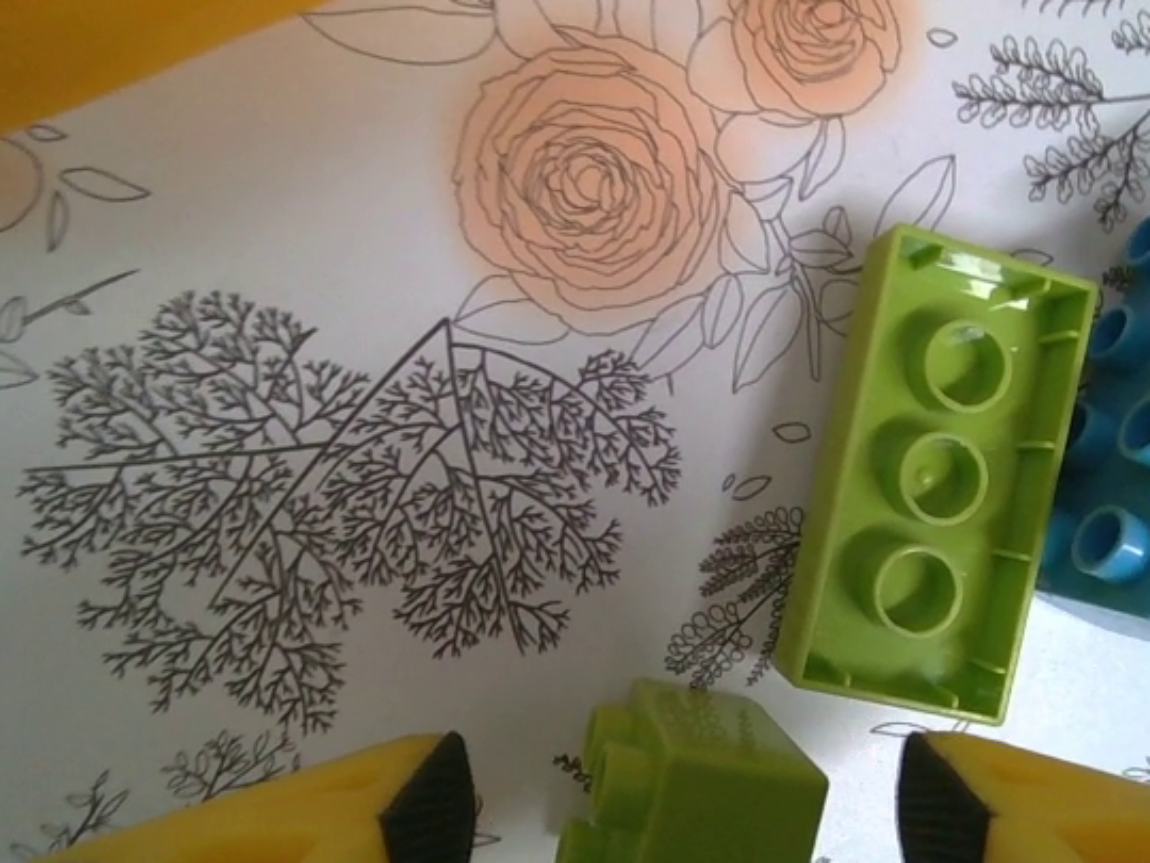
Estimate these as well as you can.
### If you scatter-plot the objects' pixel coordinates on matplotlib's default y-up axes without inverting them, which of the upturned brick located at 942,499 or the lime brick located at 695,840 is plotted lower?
The upturned brick

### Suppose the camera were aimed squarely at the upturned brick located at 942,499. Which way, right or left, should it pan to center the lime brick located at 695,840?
Left

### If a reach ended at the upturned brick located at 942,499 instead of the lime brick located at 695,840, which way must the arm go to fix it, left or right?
Left

